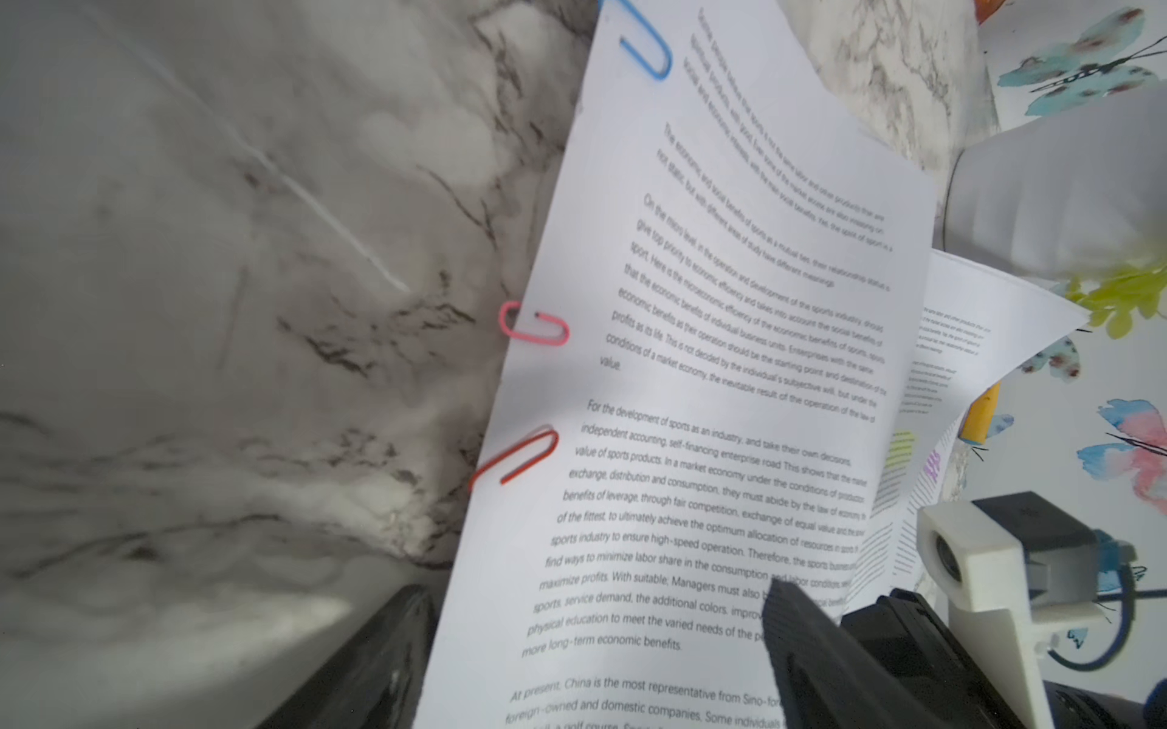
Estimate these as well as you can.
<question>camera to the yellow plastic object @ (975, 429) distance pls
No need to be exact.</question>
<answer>22 inches</answer>
